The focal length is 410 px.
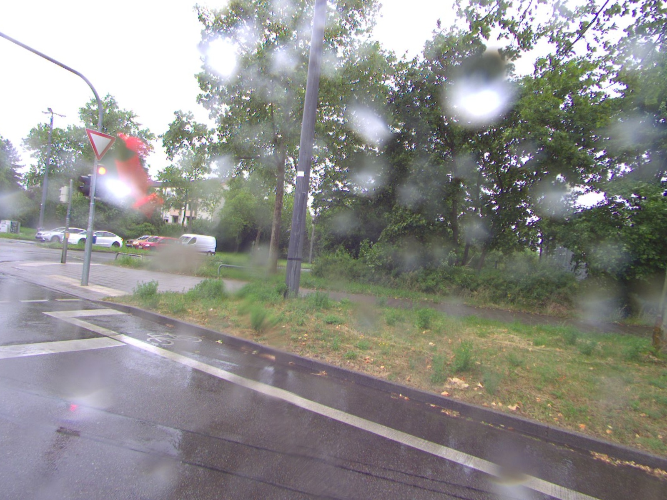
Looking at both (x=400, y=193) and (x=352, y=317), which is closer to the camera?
(x=352, y=317)

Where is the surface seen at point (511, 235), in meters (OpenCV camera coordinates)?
(6.74, -0.51, 16.02)

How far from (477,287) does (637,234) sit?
16.4 feet

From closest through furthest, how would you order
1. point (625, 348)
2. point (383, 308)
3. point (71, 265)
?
1. point (625, 348)
2. point (383, 308)
3. point (71, 265)

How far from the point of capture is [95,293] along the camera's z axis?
9711mm

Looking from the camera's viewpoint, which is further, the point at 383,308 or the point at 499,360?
the point at 383,308

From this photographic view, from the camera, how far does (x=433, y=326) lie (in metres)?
8.12

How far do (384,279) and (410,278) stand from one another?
4.72 ft

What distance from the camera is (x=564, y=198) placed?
715 inches

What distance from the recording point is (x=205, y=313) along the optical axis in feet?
26.0

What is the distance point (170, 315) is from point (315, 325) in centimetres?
288

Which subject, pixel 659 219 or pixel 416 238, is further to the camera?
pixel 416 238

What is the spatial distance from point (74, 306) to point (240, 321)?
11.2 ft

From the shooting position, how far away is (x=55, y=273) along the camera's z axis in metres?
12.4

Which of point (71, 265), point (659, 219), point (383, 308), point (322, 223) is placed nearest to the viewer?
point (383, 308)

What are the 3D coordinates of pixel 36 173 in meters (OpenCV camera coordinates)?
(-29.70, -7.36, 39.68)

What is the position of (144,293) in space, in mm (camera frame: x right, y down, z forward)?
(-4268, 943, 9054)

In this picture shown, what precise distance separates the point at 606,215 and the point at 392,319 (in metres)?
14.5

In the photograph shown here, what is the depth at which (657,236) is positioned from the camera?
12.4m

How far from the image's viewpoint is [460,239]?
23.4m

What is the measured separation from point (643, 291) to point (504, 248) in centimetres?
454

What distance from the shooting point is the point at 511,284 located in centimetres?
1435

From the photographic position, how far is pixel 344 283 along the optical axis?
16833 mm
